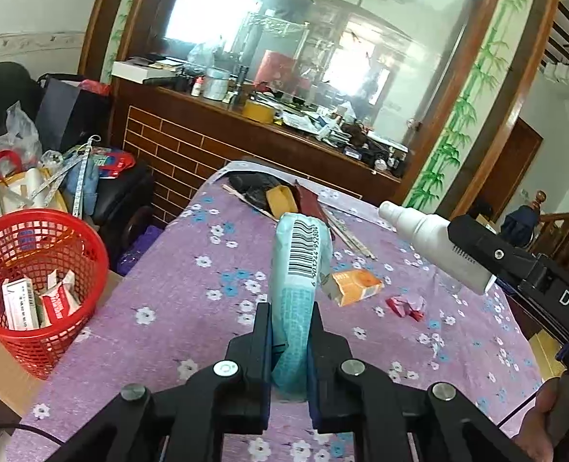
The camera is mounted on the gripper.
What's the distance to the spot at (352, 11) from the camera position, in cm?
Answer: roughly 86 centimetres
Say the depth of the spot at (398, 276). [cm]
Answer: roughly 60 centimetres
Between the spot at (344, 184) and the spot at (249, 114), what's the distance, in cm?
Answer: roughly 40 centimetres
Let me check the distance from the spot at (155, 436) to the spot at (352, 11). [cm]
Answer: roughly 121 centimetres
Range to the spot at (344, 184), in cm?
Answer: roughly 99 centimetres
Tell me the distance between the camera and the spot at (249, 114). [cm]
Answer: roughly 92 centimetres
